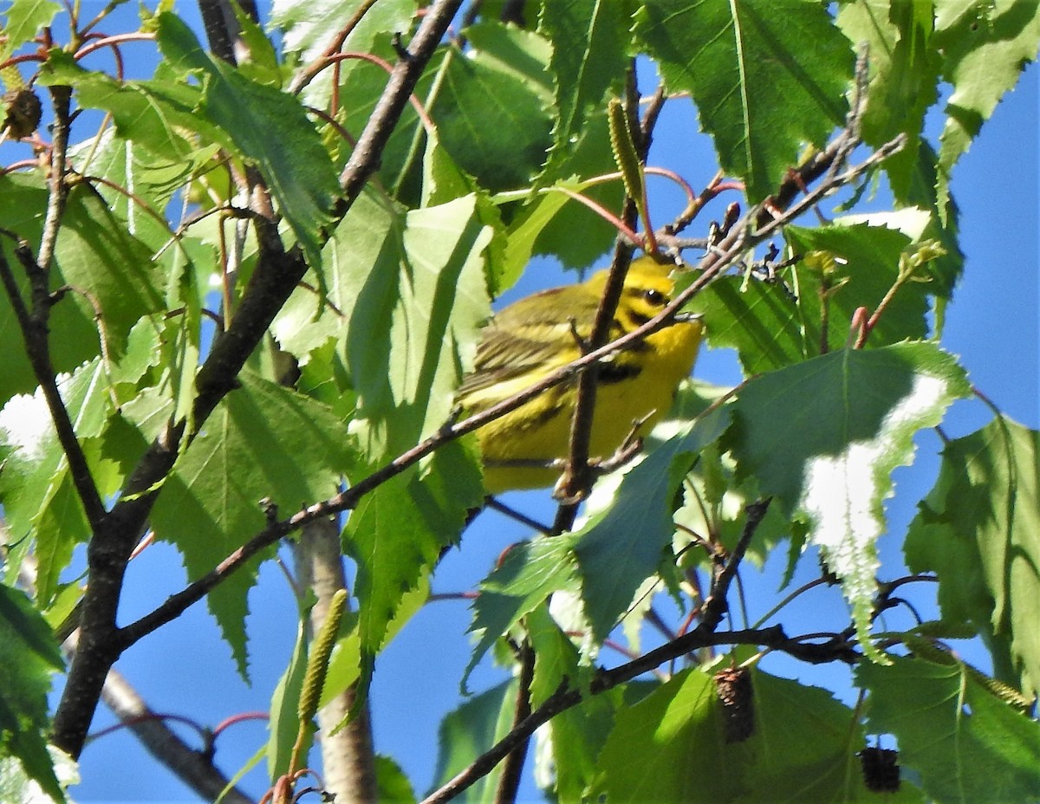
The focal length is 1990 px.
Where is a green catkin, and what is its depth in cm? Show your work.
Location: (321, 658)
Endpoints: (302, 721), (341, 589)
Span in the image = √((341 - 302)² + (721 - 589)²) = 138 px
Real span ≈ 3.8 cm
Depth = focal length × real span / span in the image = 1990 × 3.8 / 138 = 54.8 cm
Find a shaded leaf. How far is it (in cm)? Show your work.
Location: (243, 476)
Endpoints: (193, 579), (295, 393)
Span in the image = √((295 - 193)² + (579 - 393)²) = 212 px
Real span ≈ 6.2 cm
Depth = focal length × real span / span in the image = 1990 × 6.2 / 212 = 58.2 cm
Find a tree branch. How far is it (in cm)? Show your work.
Location: (598, 336)
Endpoints: (561, 532), (631, 66)
Span in the image = √((631 - 561)² + (532 - 66)²) = 471 px
Real span ≈ 15.6 cm
Depth = focal length × real span / span in the image = 1990 × 15.6 / 471 = 65.9 cm
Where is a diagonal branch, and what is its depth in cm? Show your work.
Location: (493, 412)
Endpoints: (119, 637), (899, 144)
Span in the image = √((899 - 119)² + (637 - 144)²) = 923 px
Real span ≈ 25.1 cm
Depth = focal length × real span / span in the image = 1990 × 25.1 / 923 = 54.1 cm
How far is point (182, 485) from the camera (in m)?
0.579
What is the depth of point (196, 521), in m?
0.581
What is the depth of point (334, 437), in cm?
58.1
